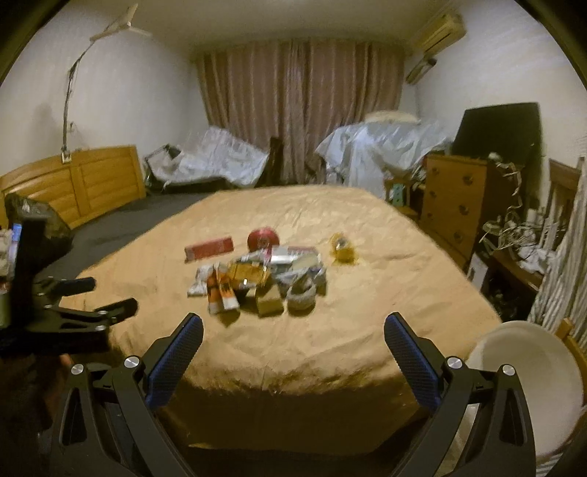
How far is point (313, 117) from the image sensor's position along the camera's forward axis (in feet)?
7.630

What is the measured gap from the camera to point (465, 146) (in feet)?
3.907

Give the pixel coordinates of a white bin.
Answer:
(528, 378)

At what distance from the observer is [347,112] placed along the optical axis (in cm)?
227.2

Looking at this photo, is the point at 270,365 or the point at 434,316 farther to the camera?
the point at 434,316

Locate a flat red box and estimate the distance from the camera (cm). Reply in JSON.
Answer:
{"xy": [209, 248], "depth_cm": 55.1}

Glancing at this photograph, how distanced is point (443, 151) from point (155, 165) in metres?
2.595

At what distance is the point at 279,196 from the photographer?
1268 mm

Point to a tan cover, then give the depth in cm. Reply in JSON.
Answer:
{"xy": [367, 330], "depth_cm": 30.7}

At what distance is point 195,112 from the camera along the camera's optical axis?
93.33 inches

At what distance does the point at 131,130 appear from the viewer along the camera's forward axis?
143.0cm

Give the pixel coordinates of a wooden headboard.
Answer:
[92, 184]

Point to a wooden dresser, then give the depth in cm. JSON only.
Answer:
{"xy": [455, 209], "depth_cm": 114.8}

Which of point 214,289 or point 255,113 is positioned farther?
point 255,113

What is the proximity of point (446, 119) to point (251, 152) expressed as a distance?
7.090 ft

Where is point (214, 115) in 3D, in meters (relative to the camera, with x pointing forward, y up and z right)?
(2.382, 1.714, -1.013)

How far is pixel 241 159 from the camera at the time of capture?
7.449 feet

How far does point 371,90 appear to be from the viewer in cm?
212.5

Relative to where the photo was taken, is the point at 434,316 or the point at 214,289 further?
the point at 214,289

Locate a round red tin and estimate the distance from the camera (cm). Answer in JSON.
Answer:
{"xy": [262, 239], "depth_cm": 52.7}

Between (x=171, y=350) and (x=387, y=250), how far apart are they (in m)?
0.551

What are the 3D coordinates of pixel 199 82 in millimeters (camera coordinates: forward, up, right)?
(2182, 2221, -1258)

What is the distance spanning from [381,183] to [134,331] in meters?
2.090
